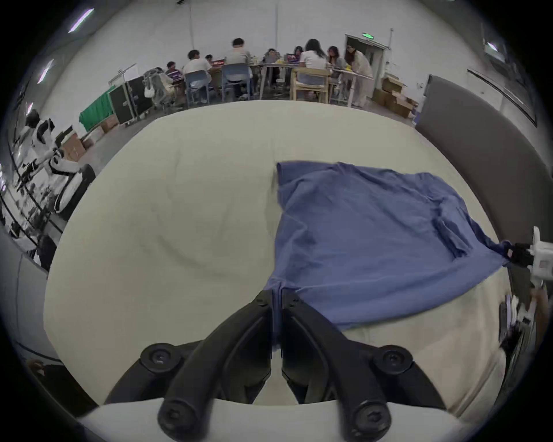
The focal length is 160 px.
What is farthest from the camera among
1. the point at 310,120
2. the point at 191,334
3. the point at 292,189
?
the point at 310,120

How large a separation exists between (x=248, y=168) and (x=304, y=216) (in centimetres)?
20.5

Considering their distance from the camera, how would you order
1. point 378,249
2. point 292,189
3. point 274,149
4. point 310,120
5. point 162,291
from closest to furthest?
point 162,291 → point 378,249 → point 292,189 → point 274,149 → point 310,120

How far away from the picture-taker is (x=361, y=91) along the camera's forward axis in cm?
242.5

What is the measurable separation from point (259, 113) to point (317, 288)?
0.780m

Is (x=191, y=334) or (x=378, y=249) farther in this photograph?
(x=378, y=249)

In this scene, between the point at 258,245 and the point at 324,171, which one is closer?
the point at 258,245

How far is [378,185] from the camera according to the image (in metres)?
0.356

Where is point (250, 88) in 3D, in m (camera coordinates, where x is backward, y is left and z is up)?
(-2.209, 0.456, 2.324)

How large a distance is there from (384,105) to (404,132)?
5033 millimetres

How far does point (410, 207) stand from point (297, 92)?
2989 mm

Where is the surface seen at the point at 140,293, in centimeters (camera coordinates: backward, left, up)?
(-21.0, 24.6, -13.0)

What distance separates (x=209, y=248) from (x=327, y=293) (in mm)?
205

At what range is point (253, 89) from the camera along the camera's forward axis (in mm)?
2366

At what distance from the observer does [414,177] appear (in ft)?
1.270

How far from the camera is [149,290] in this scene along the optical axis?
0.217m

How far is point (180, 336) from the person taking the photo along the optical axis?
180 mm

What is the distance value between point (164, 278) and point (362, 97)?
164.34 inches

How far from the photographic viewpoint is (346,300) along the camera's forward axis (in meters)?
0.190

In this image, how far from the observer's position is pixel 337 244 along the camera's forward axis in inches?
10.29

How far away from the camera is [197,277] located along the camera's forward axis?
9.38 inches

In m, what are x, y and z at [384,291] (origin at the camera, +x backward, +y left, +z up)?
(-0.207, -0.171, -0.110)

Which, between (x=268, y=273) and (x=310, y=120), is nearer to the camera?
(x=268, y=273)
